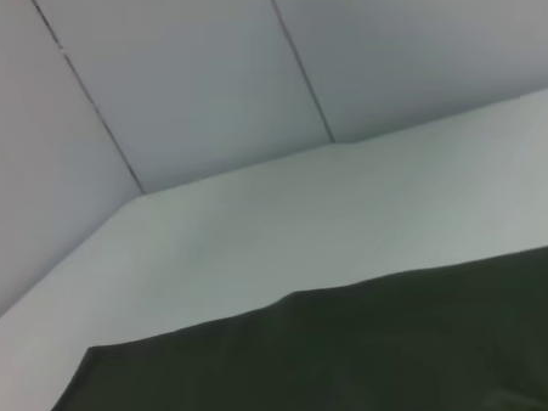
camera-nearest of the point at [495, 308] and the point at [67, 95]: the point at [495, 308]
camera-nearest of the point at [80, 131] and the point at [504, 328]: the point at [504, 328]
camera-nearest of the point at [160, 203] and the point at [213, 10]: the point at [213, 10]
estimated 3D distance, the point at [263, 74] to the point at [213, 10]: 103 mm
